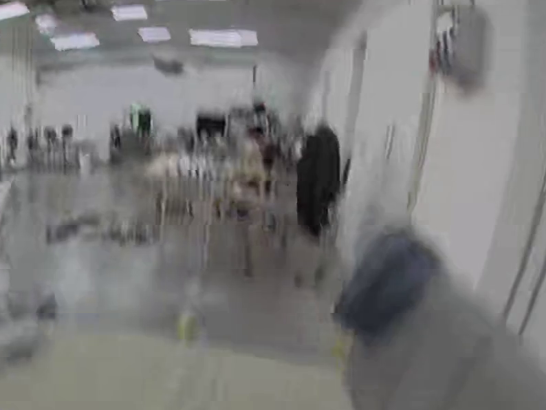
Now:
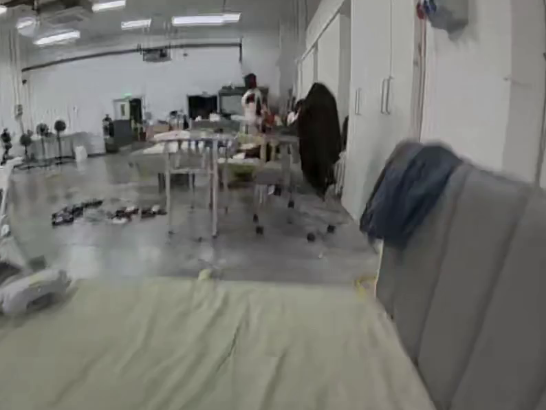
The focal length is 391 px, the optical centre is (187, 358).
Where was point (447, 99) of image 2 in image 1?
[448, 155]
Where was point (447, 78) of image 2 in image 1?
[453, 135]
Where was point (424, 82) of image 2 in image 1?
[430, 134]
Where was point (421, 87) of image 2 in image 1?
[426, 138]
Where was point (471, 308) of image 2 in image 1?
out of view
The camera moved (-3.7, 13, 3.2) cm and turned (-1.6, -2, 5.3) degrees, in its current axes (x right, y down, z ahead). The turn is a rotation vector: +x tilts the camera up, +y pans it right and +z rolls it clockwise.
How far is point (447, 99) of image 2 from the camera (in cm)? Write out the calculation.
In image 1: (448, 155)
Lens distortion: too large to triangulate
Depth by eye ~ 136.0 cm
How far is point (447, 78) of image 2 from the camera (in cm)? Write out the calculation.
In image 1: (453, 135)
Lens distortion: too large to triangulate
Depth by eye ~ 131.2 cm
